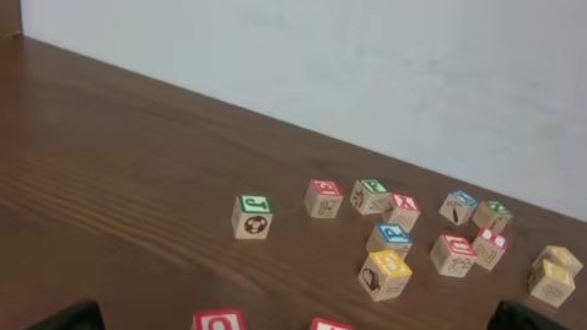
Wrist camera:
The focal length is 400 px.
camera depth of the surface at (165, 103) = 57.2 centimeters
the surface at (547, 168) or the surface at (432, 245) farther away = the surface at (547, 168)
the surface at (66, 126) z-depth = 45.2 centimeters
